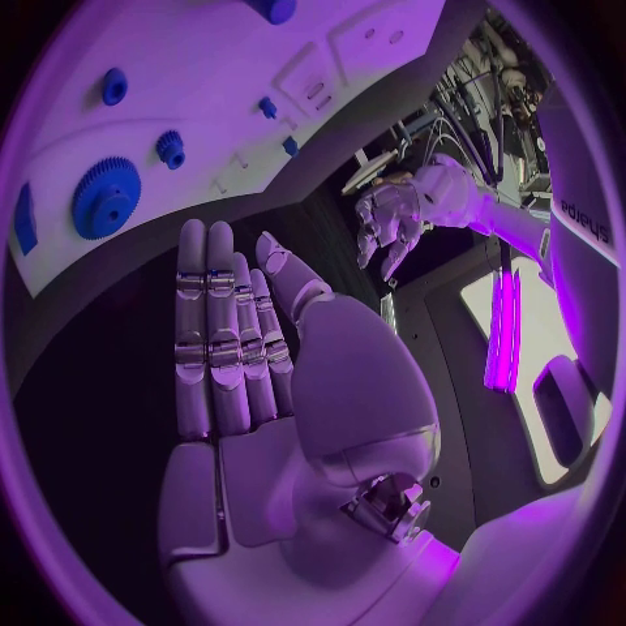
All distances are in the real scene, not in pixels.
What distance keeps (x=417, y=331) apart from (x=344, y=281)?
1.266m

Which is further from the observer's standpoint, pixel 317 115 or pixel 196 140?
pixel 317 115

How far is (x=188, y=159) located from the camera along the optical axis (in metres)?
0.123

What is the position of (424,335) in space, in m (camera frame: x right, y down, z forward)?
(1.475, 0.234, 1.942)

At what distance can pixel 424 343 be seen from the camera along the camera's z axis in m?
1.864

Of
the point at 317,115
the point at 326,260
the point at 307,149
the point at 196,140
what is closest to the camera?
the point at 196,140

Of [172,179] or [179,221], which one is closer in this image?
[172,179]

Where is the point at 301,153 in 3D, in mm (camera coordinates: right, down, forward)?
(-13, -256, 298)

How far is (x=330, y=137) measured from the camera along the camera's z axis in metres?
0.305

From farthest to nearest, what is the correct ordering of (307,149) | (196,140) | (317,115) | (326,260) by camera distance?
(326,260)
(307,149)
(317,115)
(196,140)

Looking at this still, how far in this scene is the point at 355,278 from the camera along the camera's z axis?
204.0 cm

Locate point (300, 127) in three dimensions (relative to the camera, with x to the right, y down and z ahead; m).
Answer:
(-0.012, -0.226, 0.210)

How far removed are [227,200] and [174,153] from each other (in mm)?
201

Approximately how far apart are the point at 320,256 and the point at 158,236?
1184 millimetres

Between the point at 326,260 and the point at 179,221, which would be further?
the point at 326,260

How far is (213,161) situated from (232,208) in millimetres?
164

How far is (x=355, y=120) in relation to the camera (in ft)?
0.941

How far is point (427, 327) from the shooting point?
1993mm

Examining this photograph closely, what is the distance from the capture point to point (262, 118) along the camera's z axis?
147 millimetres

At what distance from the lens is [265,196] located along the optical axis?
1.250ft

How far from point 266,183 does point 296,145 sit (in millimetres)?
114

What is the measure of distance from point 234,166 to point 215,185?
3.3 centimetres

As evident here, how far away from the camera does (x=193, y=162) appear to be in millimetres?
131
